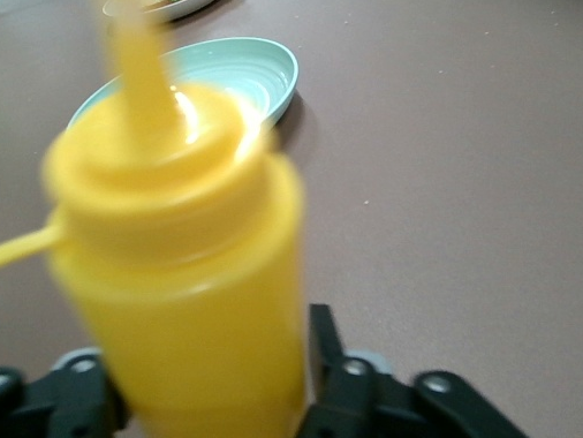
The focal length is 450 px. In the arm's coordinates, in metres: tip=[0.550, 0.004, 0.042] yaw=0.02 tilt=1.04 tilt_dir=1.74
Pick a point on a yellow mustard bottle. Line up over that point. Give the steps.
Yellow mustard bottle: pixel (175, 258)
Spot straight below the gripper: (265, 382)
Gap right in the image ≈ 0.016 m (measured parallel to the ground, though from here the point appears left of the landing spot)
Gap up in the image ≈ -0.039 m (measured parallel to the ground, though from here the point appears above the landing spot)
Image right, in the arm's axes = (cos(yaw), sin(yaw)) = (cos(0.02), sin(0.02)) = (1.000, 0.020)
Image up, in the arm's axes = (-sin(yaw), cos(yaw)) = (-0.020, 1.000)
Move = gap right * image right + gap up * image up = 0.016 * (1.000, 0.020) + (-0.039) * (-0.020, 1.000) = (0.017, -0.039) m
Target = tip + move = (0.550, 0.004) + (0.017, -0.039) = (0.567, -0.035) m
Distance to move = sqrt(0.017^2 + (-0.039)^2) = 0.043 m
Lined up before moving (within 0.02 m)? 0.043 >= 0.02, so no
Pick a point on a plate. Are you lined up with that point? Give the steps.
Plate: pixel (255, 69)
Spot straight below the gripper: (265, 382)
Gap right in the image ≈ -0.002 m
Gap up in the image ≈ 0.276 m
Image right, in the arm's axes = (cos(yaw), sin(yaw)) = (cos(0.02), sin(0.02)) = (1.000, 0.020)
Image up, in the arm's axes = (-sin(yaw), cos(yaw)) = (-0.020, 1.000)
Move = gap right * image right + gap up * image up = -0.002 * (1.000, 0.020) + 0.276 * (-0.020, 1.000) = (-0.008, 0.276) m
Target = tip + move = (0.550, 0.004) + (-0.008, 0.276) = (0.542, 0.280) m
Distance to move = sqrt((-0.008)^2 + 0.276^2) = 0.276 m
Lined up (within 0.02 m)? 0.276 >= 0.02, so no
